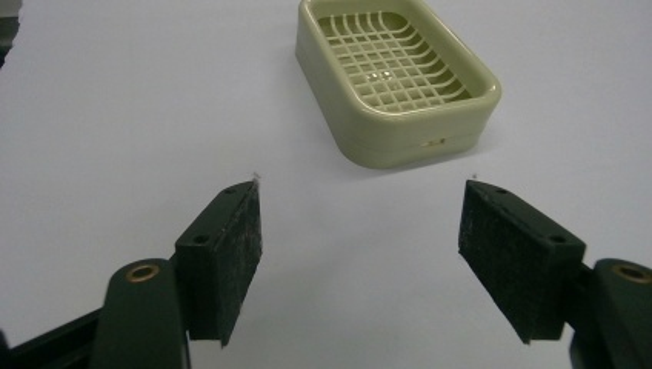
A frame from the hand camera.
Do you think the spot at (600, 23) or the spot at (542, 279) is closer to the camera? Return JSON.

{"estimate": "spot at (542, 279)"}

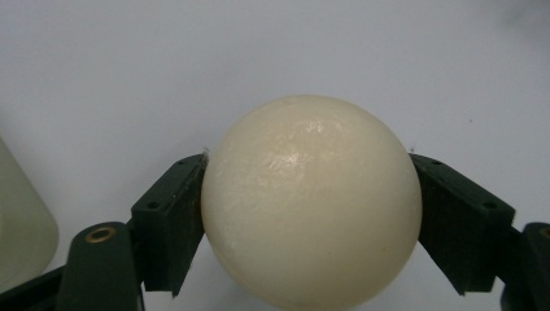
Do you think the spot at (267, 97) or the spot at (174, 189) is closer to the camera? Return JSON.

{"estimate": "spot at (174, 189)"}

